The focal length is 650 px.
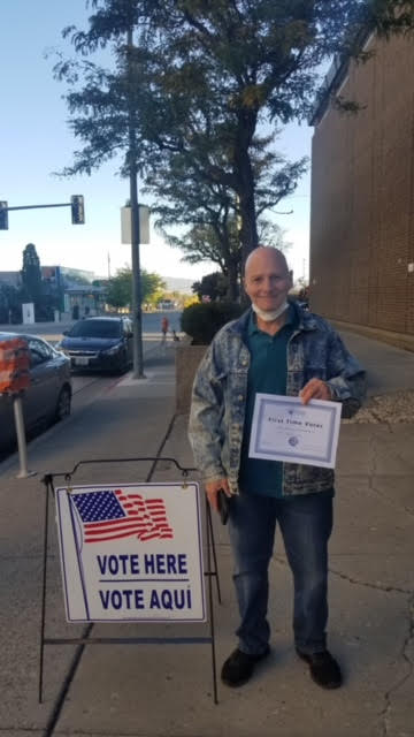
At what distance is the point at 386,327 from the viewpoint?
762 inches

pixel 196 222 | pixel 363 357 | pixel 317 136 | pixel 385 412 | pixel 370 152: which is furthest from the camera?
pixel 317 136

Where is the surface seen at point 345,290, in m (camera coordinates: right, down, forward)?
(5.80, -3.25, 27.06)

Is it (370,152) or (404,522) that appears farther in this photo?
(370,152)

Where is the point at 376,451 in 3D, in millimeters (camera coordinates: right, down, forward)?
(1791, 880, 6824)

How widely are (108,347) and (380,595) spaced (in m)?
14.0

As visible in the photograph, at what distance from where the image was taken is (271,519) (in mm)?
2887

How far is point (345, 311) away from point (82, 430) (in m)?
20.1

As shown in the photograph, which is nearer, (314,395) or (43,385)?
(314,395)

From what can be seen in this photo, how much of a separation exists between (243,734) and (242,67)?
27.6ft

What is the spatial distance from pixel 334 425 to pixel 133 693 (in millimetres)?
1501

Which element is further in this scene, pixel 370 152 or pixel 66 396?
pixel 370 152

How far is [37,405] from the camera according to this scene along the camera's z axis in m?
9.09

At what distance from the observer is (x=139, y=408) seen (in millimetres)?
10352

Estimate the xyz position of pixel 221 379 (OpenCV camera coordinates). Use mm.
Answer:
(63, 48, 2828)

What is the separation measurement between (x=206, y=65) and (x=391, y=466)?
656cm

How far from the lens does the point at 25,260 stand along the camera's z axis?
78312 millimetres

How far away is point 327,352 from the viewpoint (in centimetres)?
279

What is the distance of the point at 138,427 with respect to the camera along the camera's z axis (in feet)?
28.5

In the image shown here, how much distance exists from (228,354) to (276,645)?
1524 millimetres

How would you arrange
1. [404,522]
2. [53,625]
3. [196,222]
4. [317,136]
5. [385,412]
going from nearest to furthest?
[53,625]
[404,522]
[385,412]
[196,222]
[317,136]

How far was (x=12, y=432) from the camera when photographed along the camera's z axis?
8.09 m

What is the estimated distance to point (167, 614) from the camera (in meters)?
2.88
